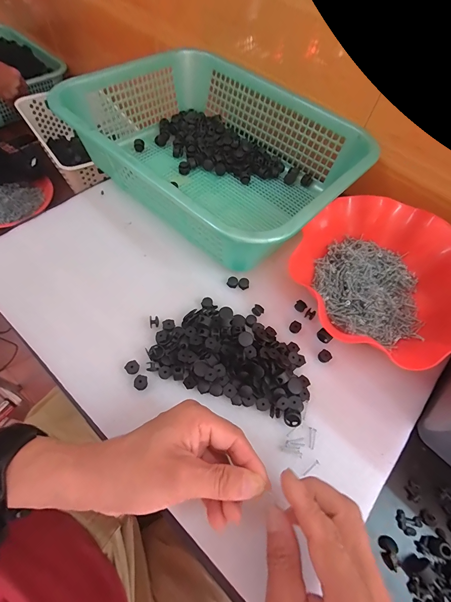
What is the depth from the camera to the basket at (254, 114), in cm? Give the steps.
Opposite edges: (75, 77), (287, 240)
Physical span across the line of sight ≈ 38.4 cm
Span in the image = √((287 - 75)² + (240 - 77)²) = 267 px
Focal length ≈ 300 px
Depth = focal length · physical span / span in the image = 300 · 38.4 / 267 = 43.1 cm
